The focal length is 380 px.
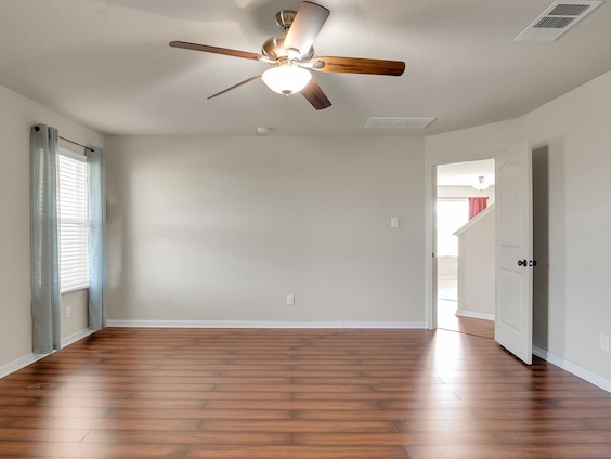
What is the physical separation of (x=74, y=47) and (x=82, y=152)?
2.11 meters

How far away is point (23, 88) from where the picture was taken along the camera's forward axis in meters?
3.09

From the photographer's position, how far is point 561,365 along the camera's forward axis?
341 cm

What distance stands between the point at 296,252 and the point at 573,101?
3.13 metres

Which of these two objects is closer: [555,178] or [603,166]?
[603,166]

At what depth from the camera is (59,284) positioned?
3.55 metres

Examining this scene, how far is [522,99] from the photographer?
3.43 meters

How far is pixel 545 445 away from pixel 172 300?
3949mm

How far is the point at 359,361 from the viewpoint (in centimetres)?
353

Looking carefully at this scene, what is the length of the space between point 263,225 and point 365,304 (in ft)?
5.30

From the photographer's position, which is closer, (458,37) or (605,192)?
(458,37)

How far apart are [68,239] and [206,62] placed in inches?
105

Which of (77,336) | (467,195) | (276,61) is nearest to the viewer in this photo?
(276,61)

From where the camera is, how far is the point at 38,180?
335 cm

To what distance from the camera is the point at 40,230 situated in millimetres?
3360

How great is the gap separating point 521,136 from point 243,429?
12.5 ft

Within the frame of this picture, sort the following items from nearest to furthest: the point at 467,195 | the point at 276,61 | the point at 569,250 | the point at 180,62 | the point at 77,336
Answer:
the point at 276,61, the point at 180,62, the point at 569,250, the point at 77,336, the point at 467,195

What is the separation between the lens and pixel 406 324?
475cm

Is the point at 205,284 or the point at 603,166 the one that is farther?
the point at 205,284

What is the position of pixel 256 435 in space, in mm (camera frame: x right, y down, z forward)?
(-292, 1211, 2213)

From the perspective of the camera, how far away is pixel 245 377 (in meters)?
3.10

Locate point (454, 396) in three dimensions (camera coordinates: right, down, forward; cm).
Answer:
(107, 121, 277)

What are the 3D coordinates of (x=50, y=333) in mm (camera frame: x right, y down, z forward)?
(-2361, 966, 3427)
